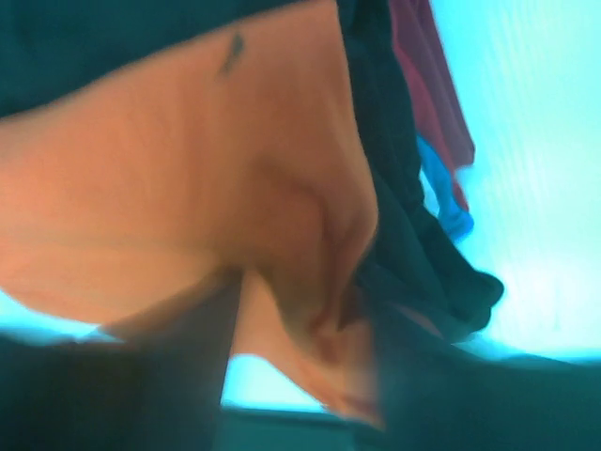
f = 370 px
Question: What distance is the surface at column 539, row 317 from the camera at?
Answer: Its depth is about 0.280 meters.

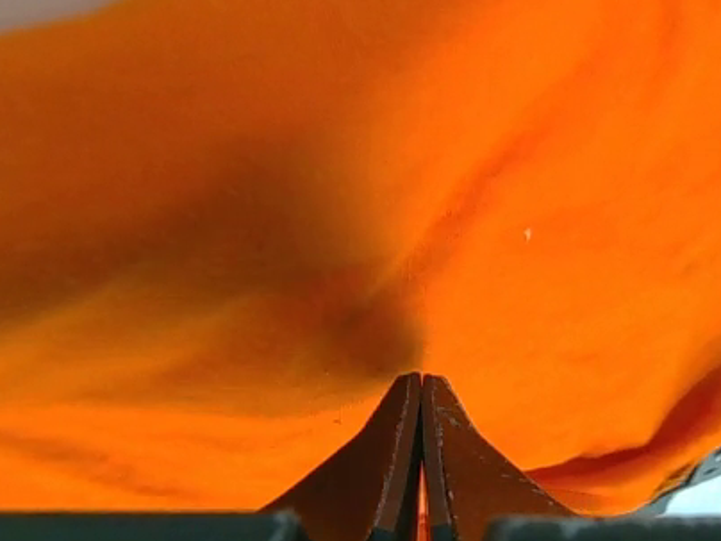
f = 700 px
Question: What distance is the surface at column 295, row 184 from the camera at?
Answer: Its depth is about 0.134 meters.

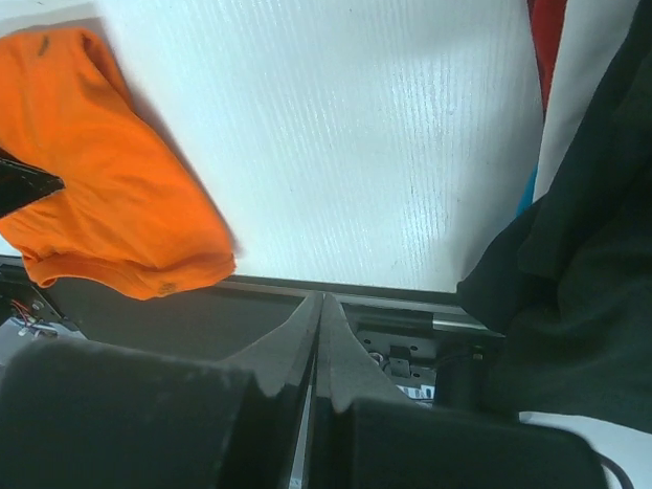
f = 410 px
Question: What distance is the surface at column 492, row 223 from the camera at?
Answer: Its depth is about 0.277 meters.

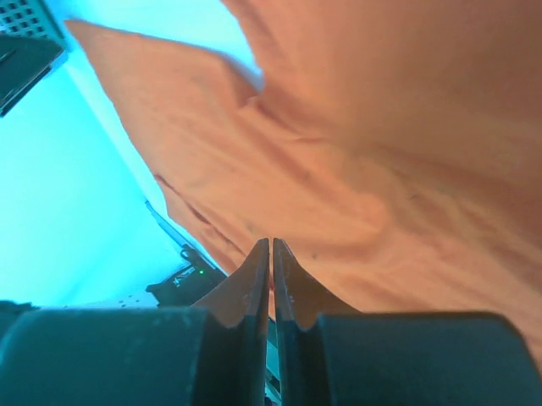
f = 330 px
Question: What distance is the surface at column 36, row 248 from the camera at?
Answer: Its depth is about 0.758 meters.

